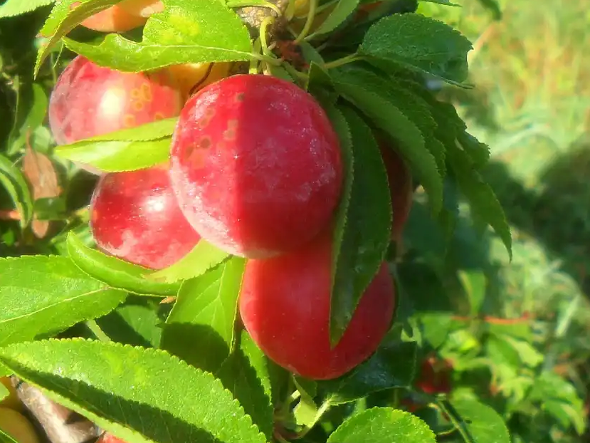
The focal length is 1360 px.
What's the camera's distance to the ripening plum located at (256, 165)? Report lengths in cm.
Close to 25.8 centimeters.
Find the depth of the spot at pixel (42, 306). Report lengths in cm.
Depth: 28.4 centimeters.
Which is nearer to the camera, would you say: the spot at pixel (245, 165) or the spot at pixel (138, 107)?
The spot at pixel (245, 165), it seems.
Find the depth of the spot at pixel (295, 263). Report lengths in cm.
About 28.1 centimeters from the camera.
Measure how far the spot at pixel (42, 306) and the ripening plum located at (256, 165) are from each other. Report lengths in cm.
It comes to 5.9 centimeters.
